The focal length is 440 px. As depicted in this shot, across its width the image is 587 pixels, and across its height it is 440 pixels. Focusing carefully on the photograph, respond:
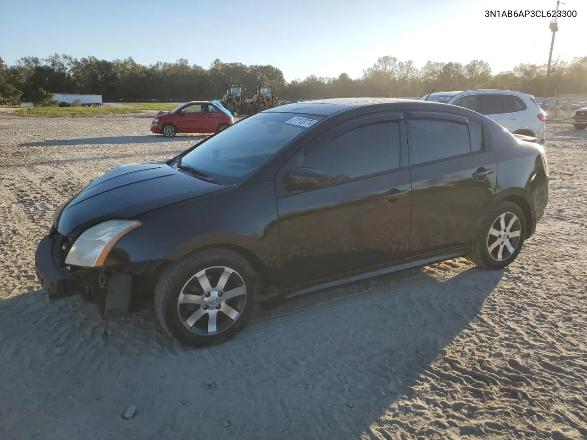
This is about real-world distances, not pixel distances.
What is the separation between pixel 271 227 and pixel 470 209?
2.08m

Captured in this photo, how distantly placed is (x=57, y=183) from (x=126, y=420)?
722cm

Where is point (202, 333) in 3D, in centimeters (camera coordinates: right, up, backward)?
(-66, -83, -318)

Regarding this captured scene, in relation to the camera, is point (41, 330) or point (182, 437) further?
point (41, 330)

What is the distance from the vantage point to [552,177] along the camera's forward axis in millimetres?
9406

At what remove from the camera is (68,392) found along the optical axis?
2.74m

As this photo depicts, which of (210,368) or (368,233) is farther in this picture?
(368,233)

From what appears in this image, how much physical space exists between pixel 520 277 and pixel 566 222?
2.38 meters

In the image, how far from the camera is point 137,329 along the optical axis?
3.43 metres

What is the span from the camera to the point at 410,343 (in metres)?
3.30

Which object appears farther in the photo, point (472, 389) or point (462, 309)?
point (462, 309)

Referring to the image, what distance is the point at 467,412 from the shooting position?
2596 millimetres

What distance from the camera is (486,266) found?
14.7 feet

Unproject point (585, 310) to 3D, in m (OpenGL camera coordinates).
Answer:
(2.52, -0.78, -3.75)

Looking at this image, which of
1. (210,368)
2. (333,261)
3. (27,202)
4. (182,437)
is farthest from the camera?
(27,202)

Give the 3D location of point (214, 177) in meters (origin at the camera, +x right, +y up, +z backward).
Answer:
(-0.64, 0.35, -3.54)

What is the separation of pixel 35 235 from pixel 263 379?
4.00 m

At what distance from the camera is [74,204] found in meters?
3.58

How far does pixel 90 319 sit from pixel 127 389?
1.01m

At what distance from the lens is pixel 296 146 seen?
343 cm

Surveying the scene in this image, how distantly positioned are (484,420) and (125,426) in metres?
2.06

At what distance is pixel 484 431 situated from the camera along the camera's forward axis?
246 centimetres

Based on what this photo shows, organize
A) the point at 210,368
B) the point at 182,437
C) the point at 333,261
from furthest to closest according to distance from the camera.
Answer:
the point at 333,261
the point at 210,368
the point at 182,437
